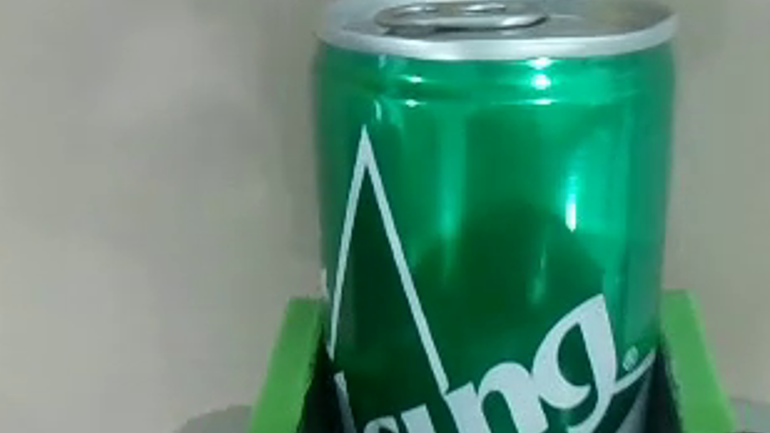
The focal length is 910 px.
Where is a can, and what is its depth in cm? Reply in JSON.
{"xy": [494, 123], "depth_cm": 10.8}
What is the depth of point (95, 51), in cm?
15.8
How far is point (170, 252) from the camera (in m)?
0.167
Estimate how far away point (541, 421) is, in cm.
11.4
